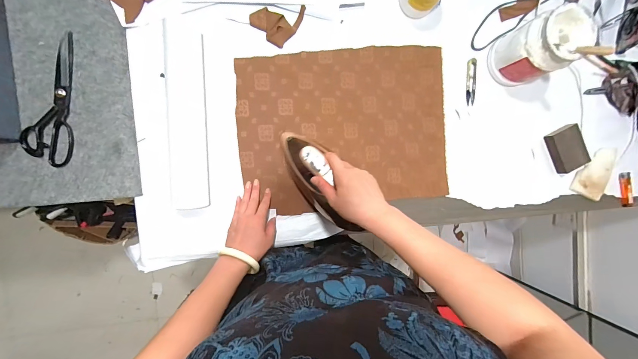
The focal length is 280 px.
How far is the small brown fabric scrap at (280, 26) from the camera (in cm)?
58.6
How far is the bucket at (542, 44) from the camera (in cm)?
58.7
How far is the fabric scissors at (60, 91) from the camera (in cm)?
51.9
